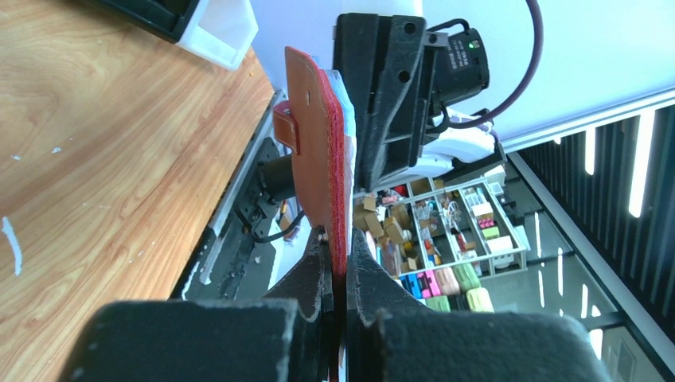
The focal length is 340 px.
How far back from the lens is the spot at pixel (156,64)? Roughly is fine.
Approximately 36 cm.
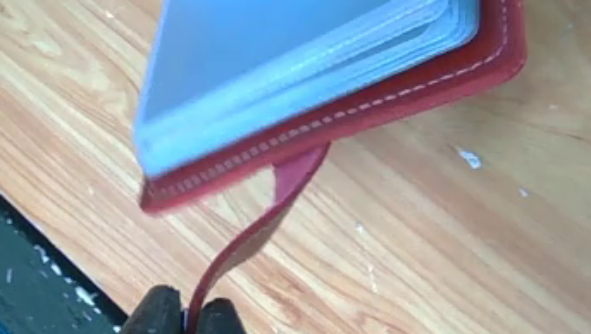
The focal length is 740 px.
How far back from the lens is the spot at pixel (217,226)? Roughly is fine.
Approximately 25 cm.
